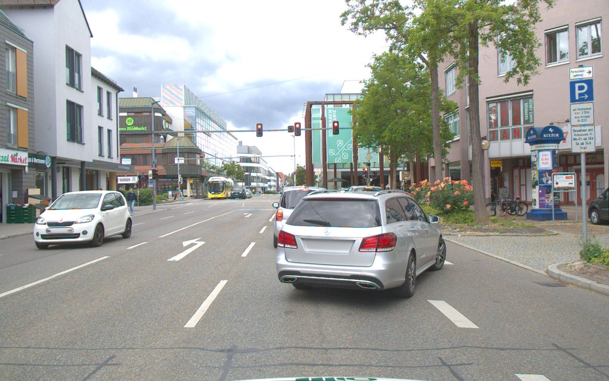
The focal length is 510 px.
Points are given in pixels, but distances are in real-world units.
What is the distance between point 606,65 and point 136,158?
66.1 meters

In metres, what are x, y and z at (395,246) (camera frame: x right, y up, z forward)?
(1.08, -0.71, 6.48)

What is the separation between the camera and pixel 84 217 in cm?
1375

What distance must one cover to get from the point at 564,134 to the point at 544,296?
27819mm

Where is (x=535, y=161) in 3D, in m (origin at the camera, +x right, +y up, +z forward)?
(10.54, 1.14, 23.84)

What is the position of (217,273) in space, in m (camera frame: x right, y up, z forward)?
(-1.68, -1.49, 9.33)

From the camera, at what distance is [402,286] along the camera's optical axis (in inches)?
271

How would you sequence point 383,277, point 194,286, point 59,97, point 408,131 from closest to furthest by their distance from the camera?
point 383,277 < point 194,286 < point 408,131 < point 59,97

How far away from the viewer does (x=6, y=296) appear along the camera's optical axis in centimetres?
727

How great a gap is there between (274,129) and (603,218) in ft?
83.9

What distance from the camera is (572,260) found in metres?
11.3

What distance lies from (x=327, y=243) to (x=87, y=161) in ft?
102

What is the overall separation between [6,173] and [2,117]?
284cm

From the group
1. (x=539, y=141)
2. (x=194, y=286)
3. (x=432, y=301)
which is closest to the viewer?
(x=432, y=301)

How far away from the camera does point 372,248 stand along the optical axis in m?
6.53

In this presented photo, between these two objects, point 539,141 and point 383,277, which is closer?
point 383,277

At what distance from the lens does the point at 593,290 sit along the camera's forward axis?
798cm

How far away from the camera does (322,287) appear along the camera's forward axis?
7.80 meters

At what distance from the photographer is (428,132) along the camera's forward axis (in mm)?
28496

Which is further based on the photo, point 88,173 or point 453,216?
point 88,173

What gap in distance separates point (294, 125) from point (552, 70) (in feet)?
61.7

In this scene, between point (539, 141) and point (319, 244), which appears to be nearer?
point (319, 244)

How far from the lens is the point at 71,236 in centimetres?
1364
